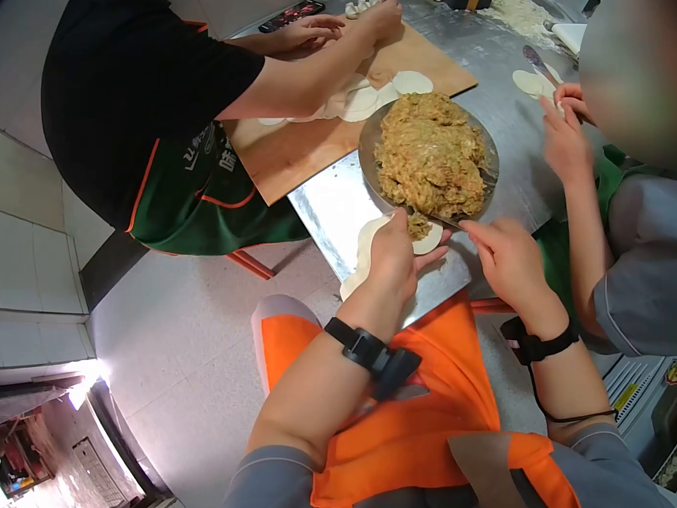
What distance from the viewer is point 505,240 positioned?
320mm

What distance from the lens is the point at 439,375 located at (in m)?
0.453

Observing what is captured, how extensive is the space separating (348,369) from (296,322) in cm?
36.0

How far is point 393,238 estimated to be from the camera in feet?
1.140

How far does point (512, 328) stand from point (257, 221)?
49.8cm

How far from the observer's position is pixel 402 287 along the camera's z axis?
340 millimetres

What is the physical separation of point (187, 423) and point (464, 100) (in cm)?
144.5

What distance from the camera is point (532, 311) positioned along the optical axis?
28.9cm

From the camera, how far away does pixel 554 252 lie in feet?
1.556

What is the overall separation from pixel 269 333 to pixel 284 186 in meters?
0.312

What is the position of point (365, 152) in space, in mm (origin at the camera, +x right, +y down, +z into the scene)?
(39, -157, 440)

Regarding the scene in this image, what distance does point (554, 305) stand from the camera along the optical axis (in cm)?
28.2

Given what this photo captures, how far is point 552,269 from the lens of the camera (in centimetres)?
46.8

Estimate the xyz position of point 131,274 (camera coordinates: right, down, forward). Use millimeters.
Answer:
(-995, 83, 1173)

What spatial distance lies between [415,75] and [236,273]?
0.936 meters

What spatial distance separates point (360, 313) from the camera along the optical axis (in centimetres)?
32.4

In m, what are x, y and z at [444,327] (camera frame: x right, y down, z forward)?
(0.192, 0.135, 0.507)
